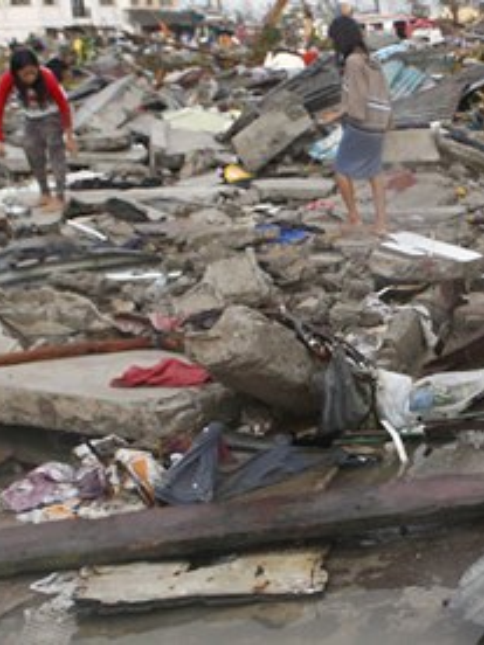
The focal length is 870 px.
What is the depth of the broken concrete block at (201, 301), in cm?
571.1
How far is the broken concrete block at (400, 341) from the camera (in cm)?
502.7
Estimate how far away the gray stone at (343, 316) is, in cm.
537.1
